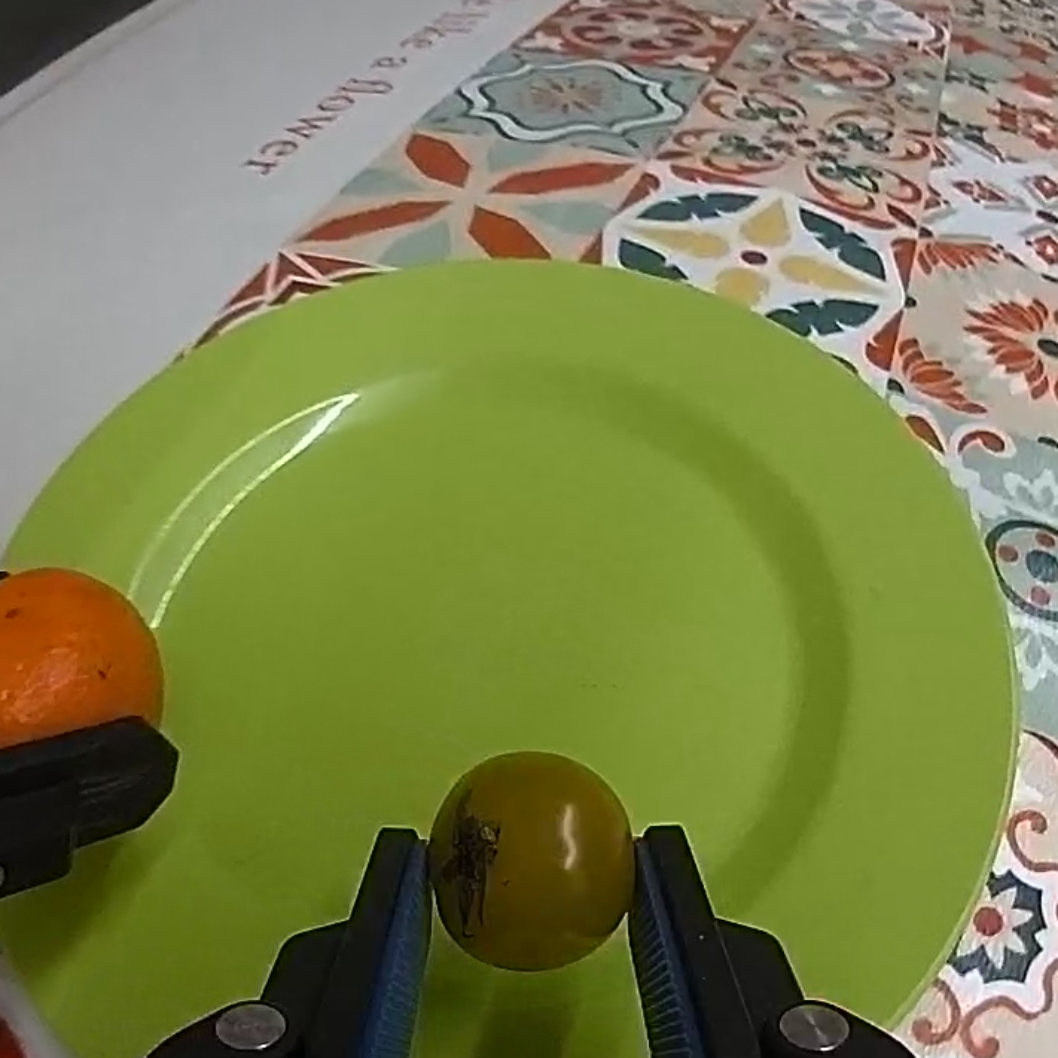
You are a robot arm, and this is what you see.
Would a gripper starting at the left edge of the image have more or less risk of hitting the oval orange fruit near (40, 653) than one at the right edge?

more

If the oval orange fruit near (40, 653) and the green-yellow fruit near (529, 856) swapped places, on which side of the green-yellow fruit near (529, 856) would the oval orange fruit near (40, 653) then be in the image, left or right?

right

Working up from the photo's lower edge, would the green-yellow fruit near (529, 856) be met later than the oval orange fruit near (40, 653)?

no

